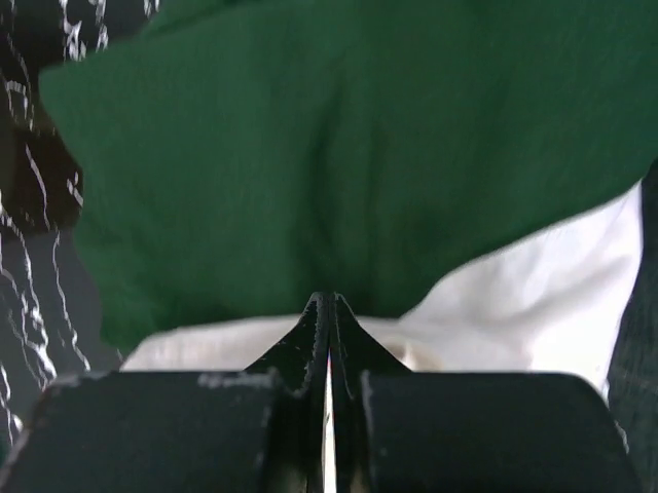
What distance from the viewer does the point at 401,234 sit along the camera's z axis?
0.639ft

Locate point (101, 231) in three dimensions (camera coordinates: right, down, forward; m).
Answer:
(-0.146, -0.012, 0.251)

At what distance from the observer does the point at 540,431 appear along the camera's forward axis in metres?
0.031

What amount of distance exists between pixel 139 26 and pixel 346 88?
0.127 metres

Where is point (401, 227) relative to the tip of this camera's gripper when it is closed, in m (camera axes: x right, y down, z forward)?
(0.035, -0.031, 0.044)

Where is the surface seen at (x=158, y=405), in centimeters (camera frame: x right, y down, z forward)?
(-1.4, 1.3, 3.3)

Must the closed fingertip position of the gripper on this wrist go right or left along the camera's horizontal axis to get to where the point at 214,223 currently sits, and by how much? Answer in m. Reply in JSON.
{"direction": "left", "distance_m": 0.064}

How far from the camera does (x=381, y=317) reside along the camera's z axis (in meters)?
0.207

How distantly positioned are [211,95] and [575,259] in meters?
0.185

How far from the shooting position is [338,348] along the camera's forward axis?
93mm

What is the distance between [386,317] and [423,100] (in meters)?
0.105

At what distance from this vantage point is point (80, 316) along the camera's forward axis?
275 mm

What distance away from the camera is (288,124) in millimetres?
192

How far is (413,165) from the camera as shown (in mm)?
183

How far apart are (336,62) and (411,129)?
46 mm

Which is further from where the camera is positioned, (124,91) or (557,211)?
(124,91)

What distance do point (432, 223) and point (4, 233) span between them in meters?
0.294

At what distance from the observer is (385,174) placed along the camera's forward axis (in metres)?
0.188

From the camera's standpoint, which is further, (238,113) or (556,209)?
(238,113)

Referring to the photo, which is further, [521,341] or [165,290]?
[165,290]

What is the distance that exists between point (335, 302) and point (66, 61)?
22.9 cm

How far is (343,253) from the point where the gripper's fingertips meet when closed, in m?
0.060

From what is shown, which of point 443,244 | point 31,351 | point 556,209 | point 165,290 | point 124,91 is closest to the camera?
point 556,209

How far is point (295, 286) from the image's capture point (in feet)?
0.716

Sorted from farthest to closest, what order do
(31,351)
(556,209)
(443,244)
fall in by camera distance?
(31,351), (443,244), (556,209)

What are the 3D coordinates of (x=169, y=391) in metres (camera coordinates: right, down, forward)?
(-0.014, 0.012, 0.033)

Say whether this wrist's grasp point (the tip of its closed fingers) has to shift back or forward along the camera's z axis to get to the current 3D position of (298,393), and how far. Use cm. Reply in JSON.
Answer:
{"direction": "back", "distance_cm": 10.7}
